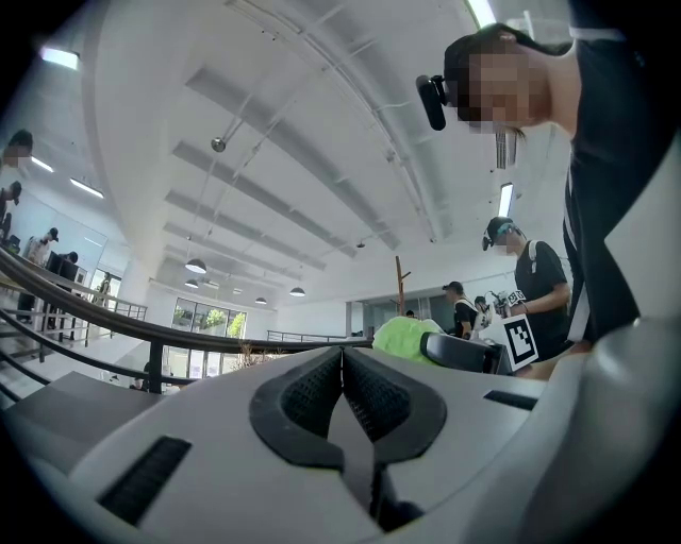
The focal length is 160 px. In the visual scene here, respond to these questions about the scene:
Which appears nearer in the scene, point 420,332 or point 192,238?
point 420,332

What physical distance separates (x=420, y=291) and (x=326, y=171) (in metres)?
3.869

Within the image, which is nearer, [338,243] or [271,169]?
[271,169]

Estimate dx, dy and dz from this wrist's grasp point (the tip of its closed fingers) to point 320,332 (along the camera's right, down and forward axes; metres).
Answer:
(-0.739, 2.179, 5.452)

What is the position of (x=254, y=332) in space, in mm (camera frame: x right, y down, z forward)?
(-3604, 2586, 6016)

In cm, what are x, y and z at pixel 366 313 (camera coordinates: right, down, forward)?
(91.4, 156.6, 560.6)

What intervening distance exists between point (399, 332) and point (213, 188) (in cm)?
450.1

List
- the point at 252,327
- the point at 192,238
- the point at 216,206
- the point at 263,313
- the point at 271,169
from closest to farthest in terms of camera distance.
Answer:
the point at 271,169
the point at 216,206
the point at 192,238
the point at 252,327
the point at 263,313

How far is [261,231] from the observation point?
452.2 centimetres

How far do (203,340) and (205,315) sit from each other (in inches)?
280.44

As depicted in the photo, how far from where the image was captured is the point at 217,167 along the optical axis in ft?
7.958

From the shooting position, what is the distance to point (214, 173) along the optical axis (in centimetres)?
243.6

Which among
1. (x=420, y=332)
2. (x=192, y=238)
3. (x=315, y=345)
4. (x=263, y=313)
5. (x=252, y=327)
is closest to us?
(x=420, y=332)

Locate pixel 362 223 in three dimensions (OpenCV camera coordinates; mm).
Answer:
(562, -1245, 4137)

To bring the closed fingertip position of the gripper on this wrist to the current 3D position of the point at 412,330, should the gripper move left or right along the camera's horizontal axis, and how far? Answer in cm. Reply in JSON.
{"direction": "right", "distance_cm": 7.3}

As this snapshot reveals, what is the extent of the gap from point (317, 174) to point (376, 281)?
3.569 m

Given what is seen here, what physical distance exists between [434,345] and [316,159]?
308.9cm

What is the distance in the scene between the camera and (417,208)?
10.023 ft

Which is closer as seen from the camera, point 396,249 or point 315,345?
point 315,345

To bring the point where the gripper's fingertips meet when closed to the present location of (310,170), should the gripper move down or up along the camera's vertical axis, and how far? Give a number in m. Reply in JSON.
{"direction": "up", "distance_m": 1.759}

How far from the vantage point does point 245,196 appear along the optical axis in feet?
10.550

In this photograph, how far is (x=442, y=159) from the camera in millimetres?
2101

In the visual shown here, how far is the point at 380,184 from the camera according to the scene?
9.367ft

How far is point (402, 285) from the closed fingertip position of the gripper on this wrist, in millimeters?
1243

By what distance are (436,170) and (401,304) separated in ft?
8.551

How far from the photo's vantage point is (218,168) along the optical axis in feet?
8.036

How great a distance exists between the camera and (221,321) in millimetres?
5760
